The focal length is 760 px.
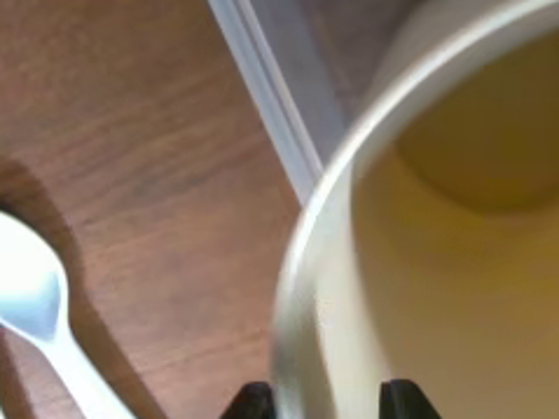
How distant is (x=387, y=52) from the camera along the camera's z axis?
0.233 metres

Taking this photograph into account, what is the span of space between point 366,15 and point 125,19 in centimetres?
8.1

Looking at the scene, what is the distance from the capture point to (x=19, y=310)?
281mm

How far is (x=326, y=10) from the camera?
24.9 cm

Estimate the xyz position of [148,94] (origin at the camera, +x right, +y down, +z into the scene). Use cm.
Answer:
(-4.4, -4.0, 26.2)

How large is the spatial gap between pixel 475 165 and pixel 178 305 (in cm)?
12.1

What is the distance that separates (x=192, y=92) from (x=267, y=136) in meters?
0.030

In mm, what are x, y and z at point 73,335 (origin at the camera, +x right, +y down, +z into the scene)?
(-76, 46, 292)

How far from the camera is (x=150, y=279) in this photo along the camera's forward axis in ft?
0.932

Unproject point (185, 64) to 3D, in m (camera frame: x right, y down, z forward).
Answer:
(-0.031, -0.049, 0.258)

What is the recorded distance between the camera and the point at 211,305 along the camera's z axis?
0.286 m

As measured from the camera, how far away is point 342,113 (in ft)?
0.851

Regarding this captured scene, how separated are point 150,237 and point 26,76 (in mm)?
70

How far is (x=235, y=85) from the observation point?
25.9cm

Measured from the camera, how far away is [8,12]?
0.257 metres

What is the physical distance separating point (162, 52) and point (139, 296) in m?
0.090

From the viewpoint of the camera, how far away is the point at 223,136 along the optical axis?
26.5cm
